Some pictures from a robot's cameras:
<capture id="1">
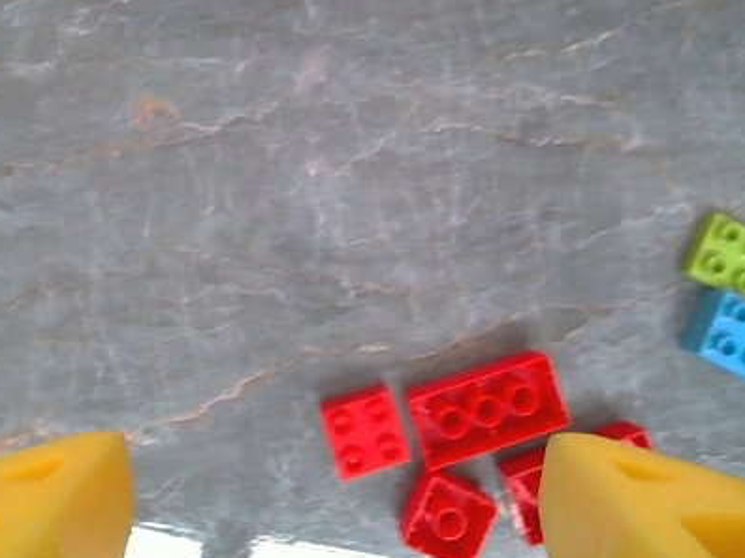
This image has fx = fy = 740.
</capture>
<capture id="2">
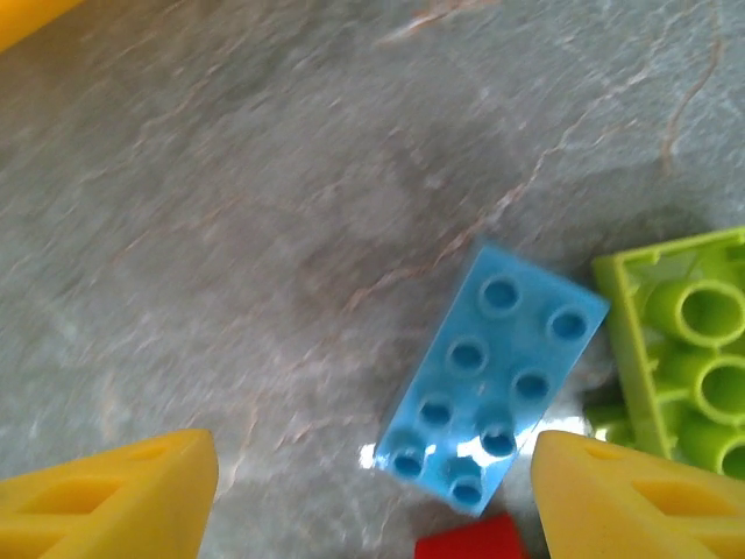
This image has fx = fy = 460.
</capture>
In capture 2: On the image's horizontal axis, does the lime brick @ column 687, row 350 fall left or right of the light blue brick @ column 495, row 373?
right
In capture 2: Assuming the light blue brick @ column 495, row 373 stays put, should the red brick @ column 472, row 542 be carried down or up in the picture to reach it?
up
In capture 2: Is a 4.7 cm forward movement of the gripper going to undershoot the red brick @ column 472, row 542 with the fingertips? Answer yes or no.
No.
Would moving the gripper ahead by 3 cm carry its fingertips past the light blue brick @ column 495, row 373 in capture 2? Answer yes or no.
Yes.
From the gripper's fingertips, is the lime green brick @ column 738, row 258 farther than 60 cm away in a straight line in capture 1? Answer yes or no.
No.
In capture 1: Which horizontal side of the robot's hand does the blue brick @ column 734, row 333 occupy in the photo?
right
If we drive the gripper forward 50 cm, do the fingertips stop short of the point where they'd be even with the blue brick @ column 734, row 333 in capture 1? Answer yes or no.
No.
